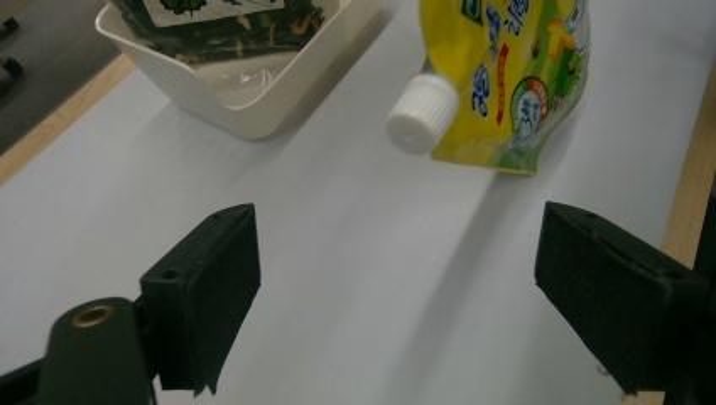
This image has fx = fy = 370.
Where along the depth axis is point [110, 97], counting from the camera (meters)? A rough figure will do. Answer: 0.38m
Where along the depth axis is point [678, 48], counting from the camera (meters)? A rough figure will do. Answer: 0.31m
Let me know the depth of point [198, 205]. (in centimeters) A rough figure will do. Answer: 30cm
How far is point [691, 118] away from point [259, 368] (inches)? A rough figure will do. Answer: 14in
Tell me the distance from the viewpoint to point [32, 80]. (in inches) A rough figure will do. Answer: 55in
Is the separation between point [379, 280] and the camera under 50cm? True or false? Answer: True
